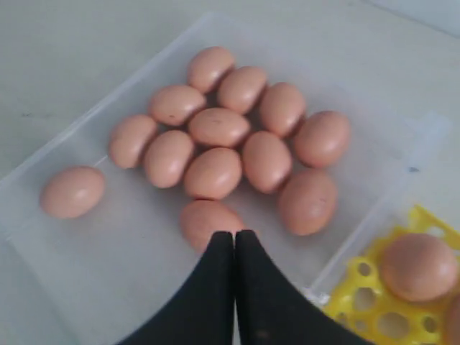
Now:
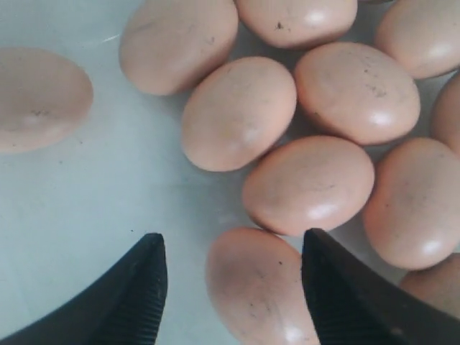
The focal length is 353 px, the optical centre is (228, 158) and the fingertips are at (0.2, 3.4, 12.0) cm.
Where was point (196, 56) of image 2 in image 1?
[141, 141]
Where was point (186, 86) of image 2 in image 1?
[141, 156]
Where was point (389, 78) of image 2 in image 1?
[225, 116]
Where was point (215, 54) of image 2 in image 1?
[148, 137]
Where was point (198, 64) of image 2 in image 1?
[143, 144]
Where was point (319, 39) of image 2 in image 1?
[191, 114]
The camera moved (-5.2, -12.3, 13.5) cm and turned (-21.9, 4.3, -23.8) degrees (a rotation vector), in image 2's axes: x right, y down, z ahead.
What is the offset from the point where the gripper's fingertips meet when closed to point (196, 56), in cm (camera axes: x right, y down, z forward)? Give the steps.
Match in image 1: (141, 141)
Lens distortion: small
Corrected for the turn = (141, 141) rotated by (21.9, -4.3, 23.8) degrees = (147, -49)
Parallax in y = -49 − 56 = -105 px
Pixels from centre = -49 − 158 = -207 px
Depth = (focal length × move down − pixels from centre × move ahead) ÷ parallax = (353 × (-12.3) − (-207) × 13.5) ÷ (-105) = (-4341.9 − (-2794.5)) ÷ (-105) = -1547.4 ÷ (-105) = 14.7 cm
Right of the camera = (x − centre x) × depth ÷ focal length = (196 − 228) × 14.7 ÷ 353 = -1.3 cm
Down from the camera = (y − centre y) × depth ÷ focal length = (56 − 158) × 14.7 ÷ 353 = -4.2 cm
Offset = (right, down, depth) − fingertips = (-1.3, -4.2, 14.7) − (0.2, 3.4, 12.0) = (-1.5, -7.6, 2.7) cm
Would closing now pinch that exact spot? no
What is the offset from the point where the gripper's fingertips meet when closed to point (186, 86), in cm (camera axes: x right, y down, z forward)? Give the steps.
Match in image 1: (141, 156)
Lens distortion: small
Corrected for the turn = (141, 156) rotated by (21.9, -4.3, 23.8) degrees = (142, -31)
Parallax in y = -31 − 86 = -117 px
Pixels from centre = -31 − 158 = -189 px
Depth = (focal length × move down − pixels from centre × move ahead) ÷ parallax = (353 × (-12.3) − (-189) × 13.5) ÷ (-117) = (-4341.9 − (-2551.5)) ÷ (-117) = -1790.4 ÷ (-117) = 15.3 cm
Right of the camera = (x − centre x) × depth ÷ focal length = (186 − 228) × 15.3 ÷ 353 = -1.8 cm
Down from the camera = (y − centre y) × depth ÷ focal length = (86 − 158) × 15.3 ÷ 353 = -3.1 cm
Offset = (right, down, depth) − fingertips = (-1.8, -3.1, 15.3) − (0.2, 3.4, 12.0) = (-2.0, -6.5, 3.3) cm
Would closing now pinch that exact spot? no
